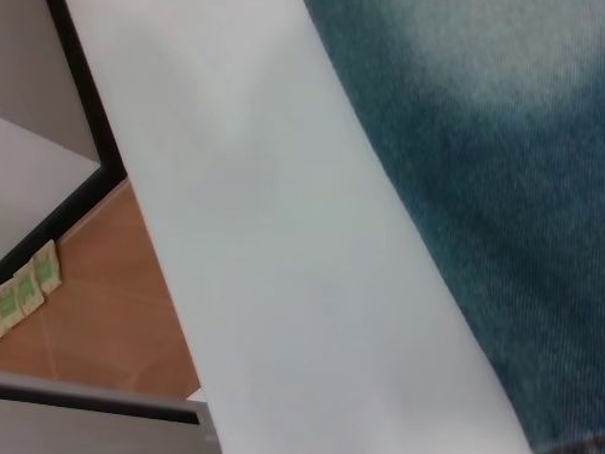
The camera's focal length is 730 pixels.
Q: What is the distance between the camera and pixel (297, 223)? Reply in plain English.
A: Measured from the camera, pixel (297, 223) is 282 mm away.
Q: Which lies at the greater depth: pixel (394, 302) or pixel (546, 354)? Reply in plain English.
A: Of pixel (394, 302) and pixel (546, 354), the one sitting further away is pixel (394, 302).
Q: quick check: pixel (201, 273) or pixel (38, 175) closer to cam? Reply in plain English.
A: In the comparison between pixel (201, 273) and pixel (38, 175), the closer to the camera is pixel (201, 273).
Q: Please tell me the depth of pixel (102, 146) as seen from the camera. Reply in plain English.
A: The camera depth at pixel (102, 146) is 1581 mm.
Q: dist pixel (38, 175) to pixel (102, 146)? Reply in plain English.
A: The direct distance between pixel (38, 175) and pixel (102, 146) works out to 150 mm.
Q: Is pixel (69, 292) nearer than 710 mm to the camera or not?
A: No.
